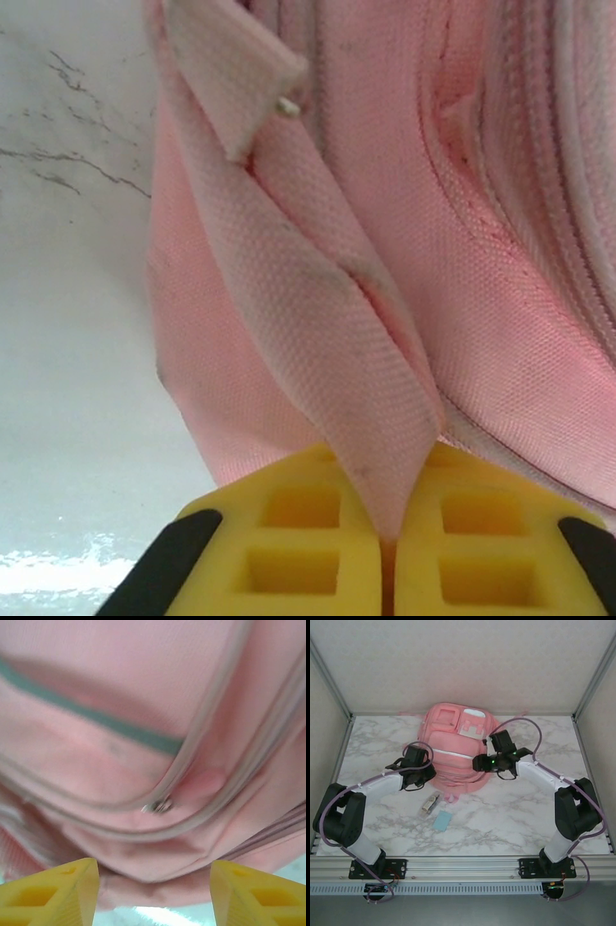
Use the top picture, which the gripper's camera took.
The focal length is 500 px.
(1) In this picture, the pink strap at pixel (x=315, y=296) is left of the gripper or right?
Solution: Left for the pink strap at pixel (x=315, y=296).
